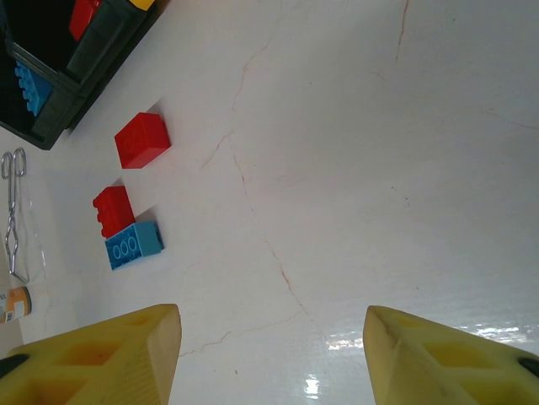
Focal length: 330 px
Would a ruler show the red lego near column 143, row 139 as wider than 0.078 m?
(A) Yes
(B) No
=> (B)
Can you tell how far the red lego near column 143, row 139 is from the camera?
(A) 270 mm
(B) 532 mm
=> (A)
